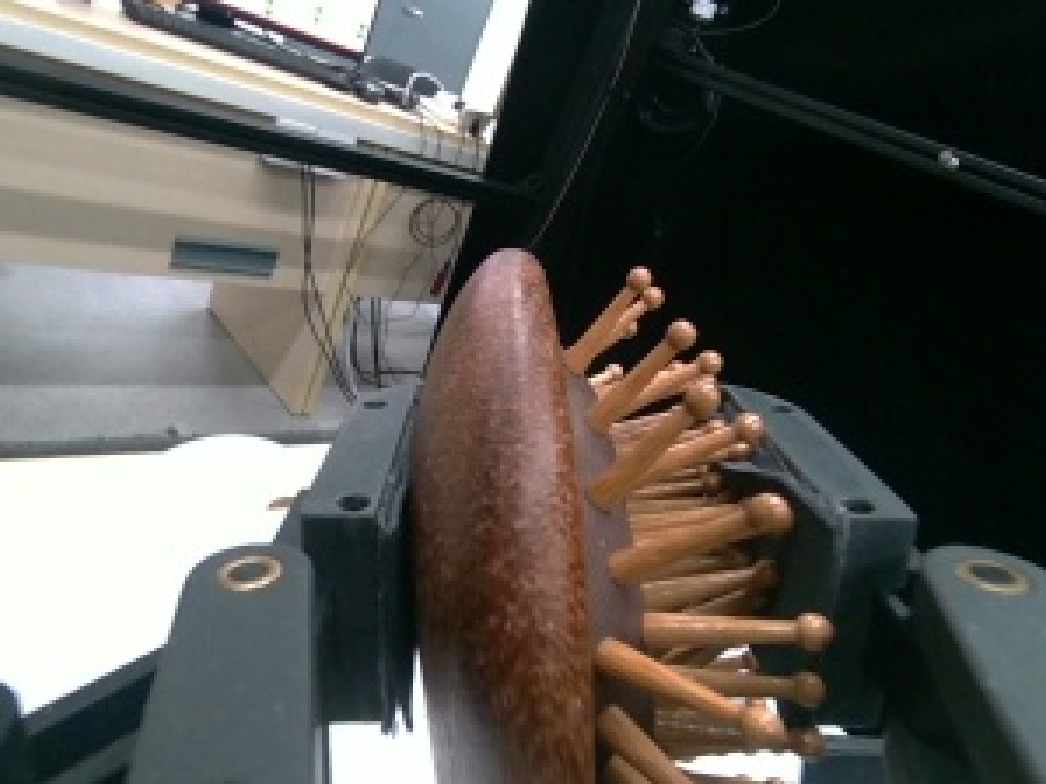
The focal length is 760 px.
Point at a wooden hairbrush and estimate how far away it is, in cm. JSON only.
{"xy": [547, 498], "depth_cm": 7.3}
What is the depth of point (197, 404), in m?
1.680
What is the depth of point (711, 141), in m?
1.433
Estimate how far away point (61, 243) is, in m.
1.316
